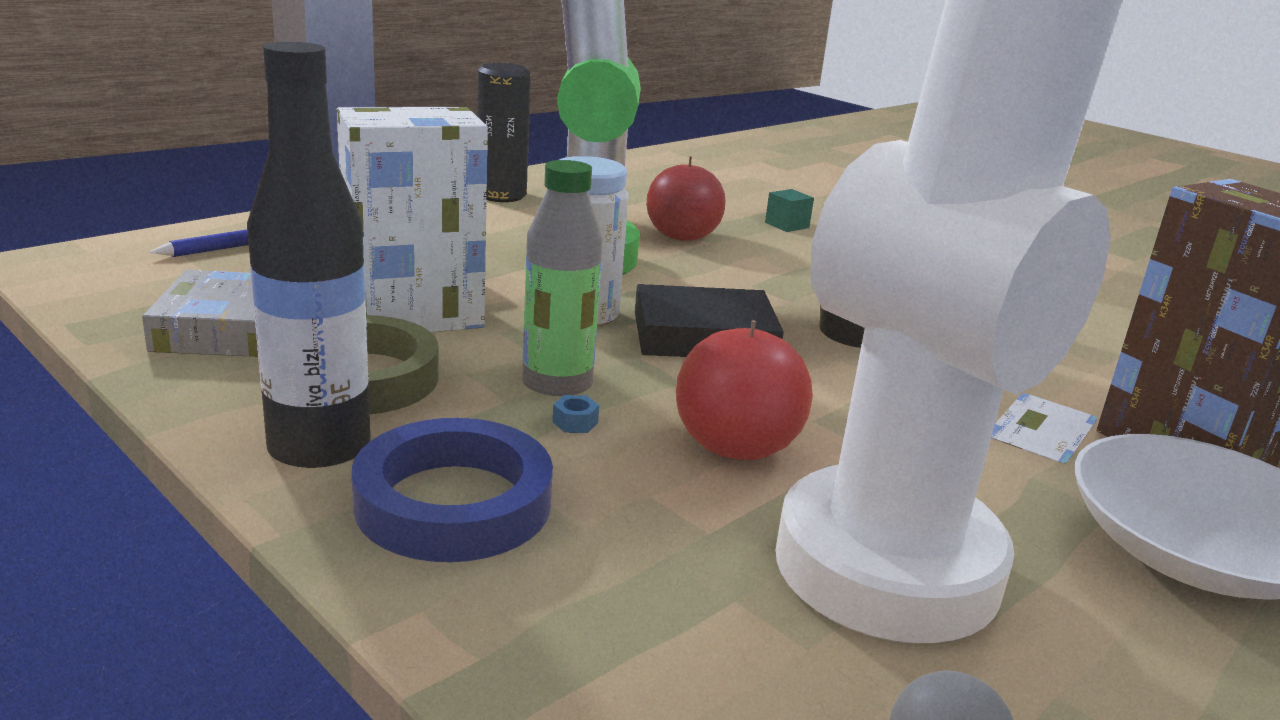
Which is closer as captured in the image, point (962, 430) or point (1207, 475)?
point (962, 430)

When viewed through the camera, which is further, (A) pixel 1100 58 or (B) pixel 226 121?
(B) pixel 226 121

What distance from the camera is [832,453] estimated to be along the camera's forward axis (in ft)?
2.158

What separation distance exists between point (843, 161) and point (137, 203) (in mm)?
2670

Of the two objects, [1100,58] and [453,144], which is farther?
[453,144]

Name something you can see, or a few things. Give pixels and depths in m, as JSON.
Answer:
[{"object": "cube", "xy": [789, 210], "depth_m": 1.051}, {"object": "box", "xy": [419, 210], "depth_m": 0.728}]

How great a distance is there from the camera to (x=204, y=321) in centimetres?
69.9

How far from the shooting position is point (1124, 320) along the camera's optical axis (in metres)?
0.911

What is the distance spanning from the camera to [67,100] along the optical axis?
3.548 metres

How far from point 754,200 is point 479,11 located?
3644 millimetres

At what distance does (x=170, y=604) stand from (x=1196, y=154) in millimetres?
1721

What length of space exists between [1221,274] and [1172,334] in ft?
0.164

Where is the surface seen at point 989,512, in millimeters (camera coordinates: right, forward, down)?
(185, 545, 81)

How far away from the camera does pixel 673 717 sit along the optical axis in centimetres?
44.2

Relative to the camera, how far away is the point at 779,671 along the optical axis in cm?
47.3

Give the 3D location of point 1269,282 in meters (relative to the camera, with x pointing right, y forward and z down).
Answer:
(0.367, 0.599, -0.045)

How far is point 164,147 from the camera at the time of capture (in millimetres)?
3815

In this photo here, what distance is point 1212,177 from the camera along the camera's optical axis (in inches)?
56.59
